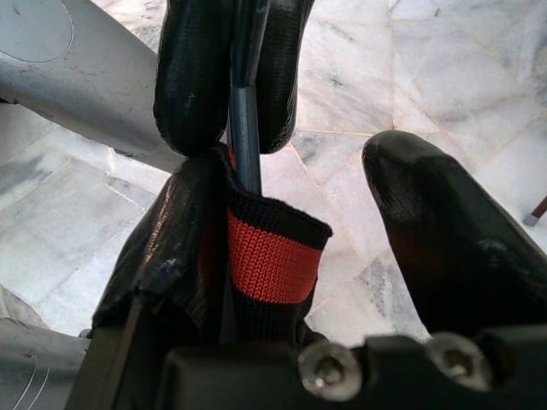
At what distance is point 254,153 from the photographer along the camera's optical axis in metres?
0.082

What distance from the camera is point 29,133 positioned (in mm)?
885

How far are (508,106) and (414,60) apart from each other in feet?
0.939

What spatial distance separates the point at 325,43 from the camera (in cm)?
99.8

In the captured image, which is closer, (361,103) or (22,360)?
(22,360)

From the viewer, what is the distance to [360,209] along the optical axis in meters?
0.863

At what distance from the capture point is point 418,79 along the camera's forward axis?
3.170 ft

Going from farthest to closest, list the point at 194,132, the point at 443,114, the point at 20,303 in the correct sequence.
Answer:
the point at 443,114 > the point at 20,303 > the point at 194,132

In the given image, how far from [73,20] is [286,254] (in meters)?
0.224

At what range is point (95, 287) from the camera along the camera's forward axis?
0.783 meters

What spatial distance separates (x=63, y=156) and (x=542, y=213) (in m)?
1.200

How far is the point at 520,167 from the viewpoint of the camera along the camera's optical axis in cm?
90.0

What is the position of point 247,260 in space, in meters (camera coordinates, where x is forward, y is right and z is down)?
(0.070, -0.005, 0.012)

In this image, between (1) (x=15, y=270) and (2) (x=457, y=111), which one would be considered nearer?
(1) (x=15, y=270)

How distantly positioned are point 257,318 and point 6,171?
40.57 inches

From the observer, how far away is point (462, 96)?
0.952m

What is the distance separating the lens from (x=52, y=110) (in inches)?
9.23

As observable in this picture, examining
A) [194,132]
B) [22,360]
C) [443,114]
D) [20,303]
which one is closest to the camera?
[194,132]

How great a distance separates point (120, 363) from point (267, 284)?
3.1 cm

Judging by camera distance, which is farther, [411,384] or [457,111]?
[457,111]

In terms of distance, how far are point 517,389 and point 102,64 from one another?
0.263 metres

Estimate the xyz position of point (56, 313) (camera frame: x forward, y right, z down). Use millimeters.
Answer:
(766, -483, 251)

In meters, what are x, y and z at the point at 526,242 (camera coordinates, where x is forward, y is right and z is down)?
(0.065, 0.049, 0.008)
